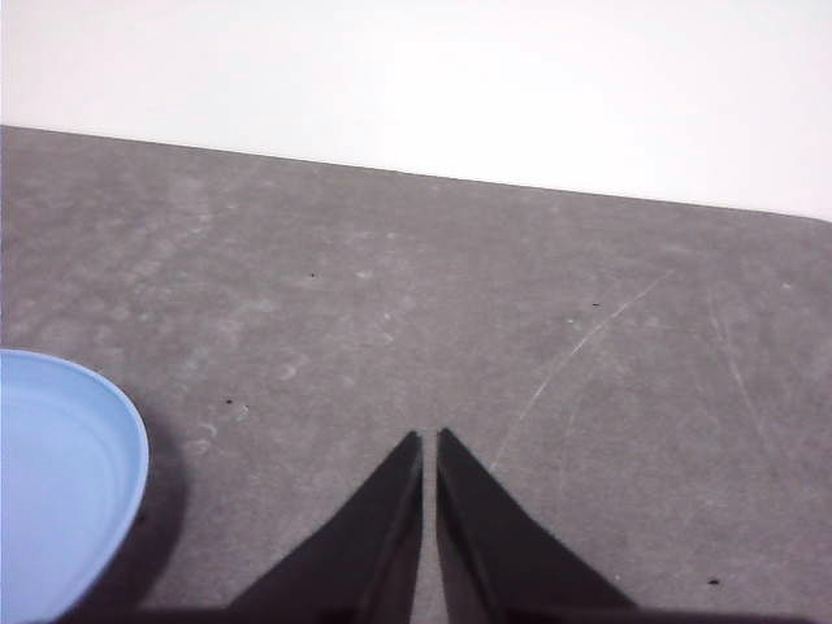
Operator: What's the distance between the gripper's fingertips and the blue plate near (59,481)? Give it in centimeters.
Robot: 22.1 cm
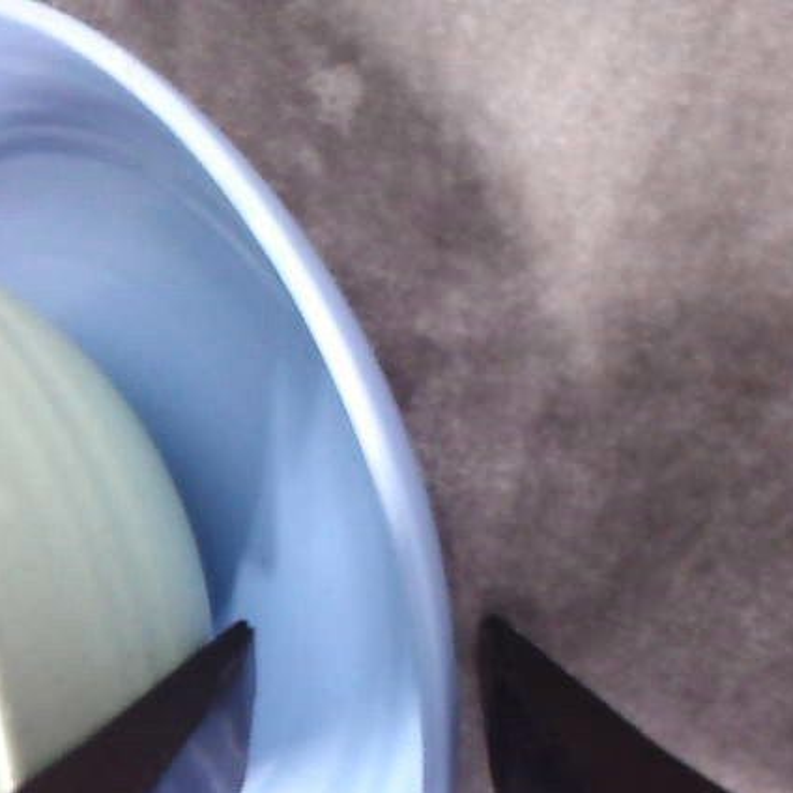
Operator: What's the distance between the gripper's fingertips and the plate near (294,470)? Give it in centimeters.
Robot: 2.9 cm
